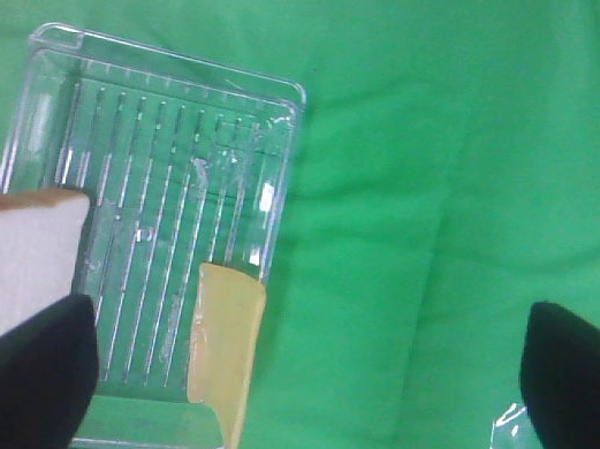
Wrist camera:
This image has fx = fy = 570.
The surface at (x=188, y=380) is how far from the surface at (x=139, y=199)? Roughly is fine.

Approximately 107 mm

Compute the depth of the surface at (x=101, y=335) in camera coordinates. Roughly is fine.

Approximately 330 mm

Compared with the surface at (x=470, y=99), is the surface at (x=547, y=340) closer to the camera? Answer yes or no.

Yes

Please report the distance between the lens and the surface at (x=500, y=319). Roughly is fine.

Approximately 381 mm

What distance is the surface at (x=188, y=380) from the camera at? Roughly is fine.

Approximately 340 mm

